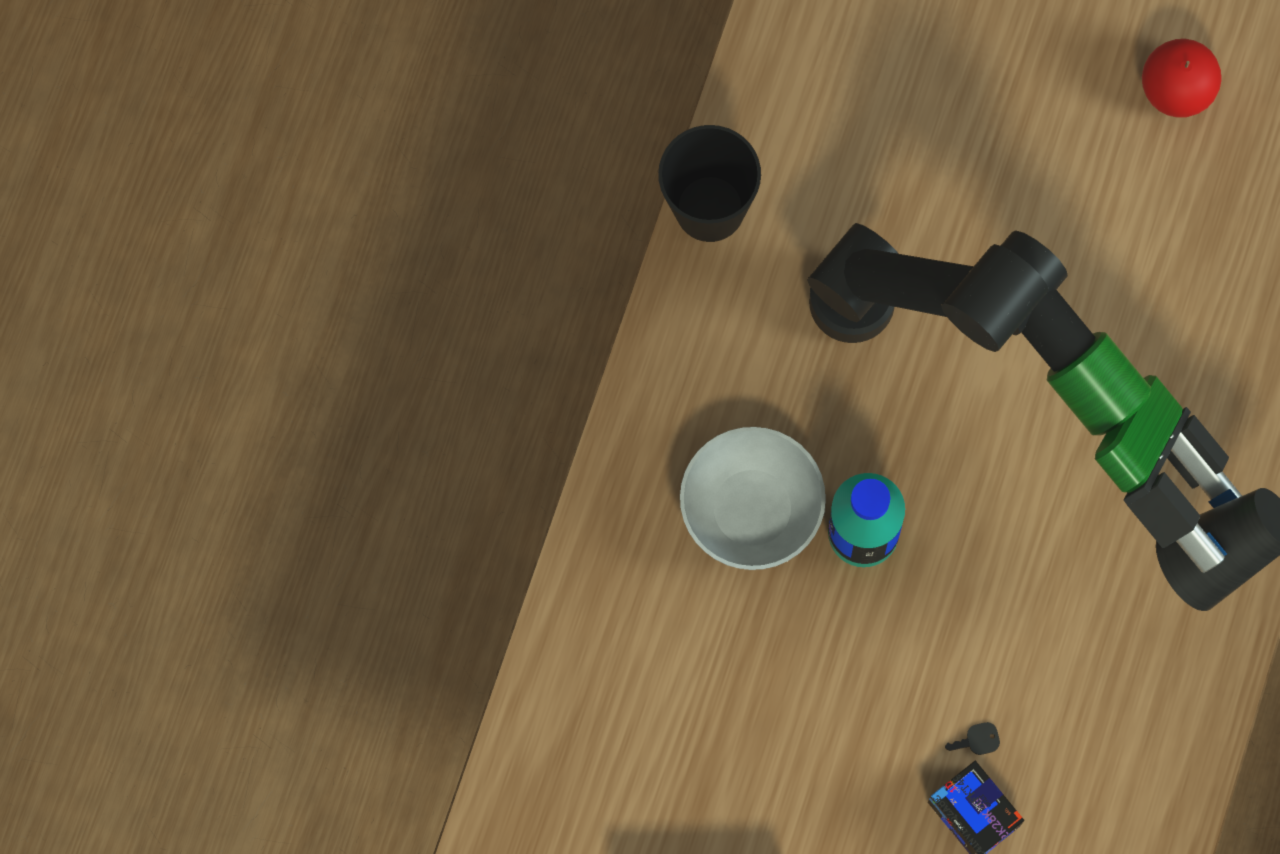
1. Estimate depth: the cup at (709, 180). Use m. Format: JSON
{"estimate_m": 2.82}
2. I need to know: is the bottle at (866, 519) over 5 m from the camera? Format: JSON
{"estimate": false}
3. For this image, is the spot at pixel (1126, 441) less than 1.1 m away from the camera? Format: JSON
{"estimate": false}
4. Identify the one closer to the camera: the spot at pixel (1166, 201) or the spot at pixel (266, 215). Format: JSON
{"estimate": "spot at pixel (1166, 201)"}
